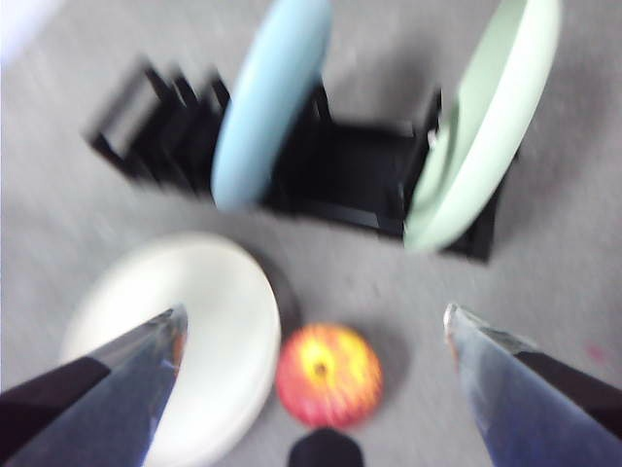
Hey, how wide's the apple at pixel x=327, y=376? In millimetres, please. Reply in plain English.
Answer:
Something like 70 mm.
